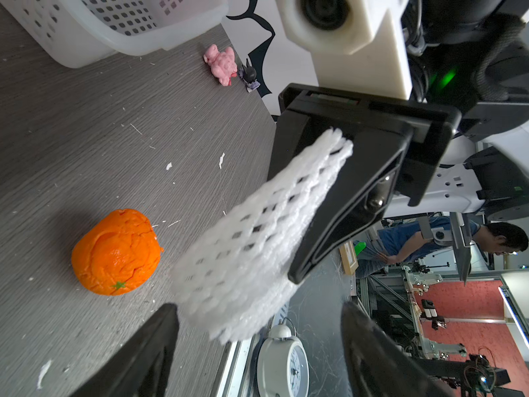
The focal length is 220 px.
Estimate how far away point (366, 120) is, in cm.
10.9
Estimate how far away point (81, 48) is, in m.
0.19
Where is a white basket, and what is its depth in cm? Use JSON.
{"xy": [63, 20], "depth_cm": 16.7}
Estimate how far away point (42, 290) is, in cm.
17.3
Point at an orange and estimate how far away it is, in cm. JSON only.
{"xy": [116, 252], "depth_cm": 16.9}
